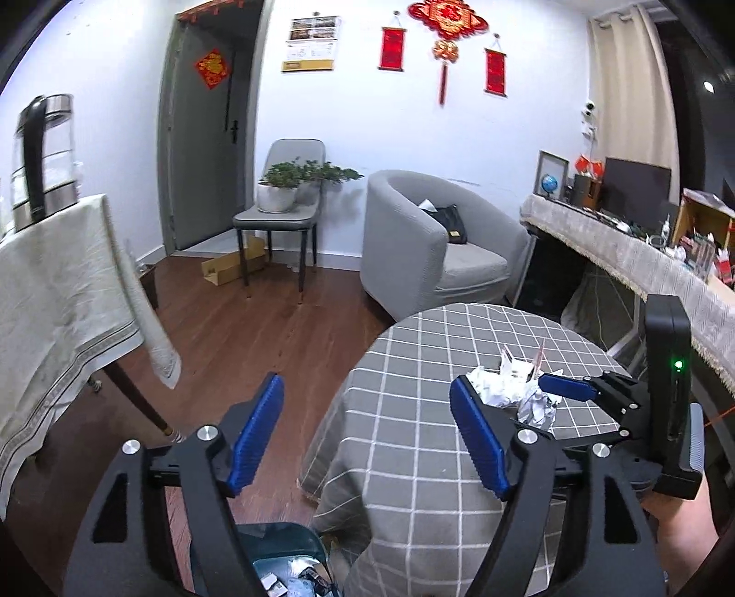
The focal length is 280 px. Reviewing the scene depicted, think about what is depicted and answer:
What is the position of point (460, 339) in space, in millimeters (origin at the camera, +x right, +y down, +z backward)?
(140, 52, -394)

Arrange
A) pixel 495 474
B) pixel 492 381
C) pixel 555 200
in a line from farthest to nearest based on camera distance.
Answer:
pixel 555 200, pixel 492 381, pixel 495 474

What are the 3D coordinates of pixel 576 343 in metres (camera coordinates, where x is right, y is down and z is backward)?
(0.383, 0.071, -0.404)

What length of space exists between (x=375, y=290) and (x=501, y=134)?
1234 millimetres

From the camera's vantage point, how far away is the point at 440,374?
32.9cm

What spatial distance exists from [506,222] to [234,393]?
141.8cm

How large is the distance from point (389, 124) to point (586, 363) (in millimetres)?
1540

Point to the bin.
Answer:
(280,547)

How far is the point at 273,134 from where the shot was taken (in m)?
1.438

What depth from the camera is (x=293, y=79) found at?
125.3cm

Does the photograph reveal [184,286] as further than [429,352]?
Yes

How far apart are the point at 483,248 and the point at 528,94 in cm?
109.6

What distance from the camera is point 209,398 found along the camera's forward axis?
0.838 m

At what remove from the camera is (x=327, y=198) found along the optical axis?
1637 millimetres

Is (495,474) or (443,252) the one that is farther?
(443,252)

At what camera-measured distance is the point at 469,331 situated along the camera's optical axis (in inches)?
16.19

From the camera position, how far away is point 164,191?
5.483ft

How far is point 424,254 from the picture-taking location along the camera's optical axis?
3.119 feet
